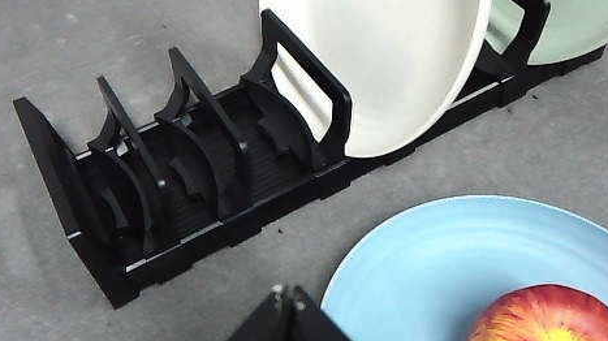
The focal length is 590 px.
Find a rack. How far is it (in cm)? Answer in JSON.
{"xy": [141, 195], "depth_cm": 37.9}
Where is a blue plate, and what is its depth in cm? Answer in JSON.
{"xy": [410, 289], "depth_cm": 35.1}
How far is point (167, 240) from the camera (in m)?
0.358
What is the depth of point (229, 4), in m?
0.540
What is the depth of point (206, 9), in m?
0.537
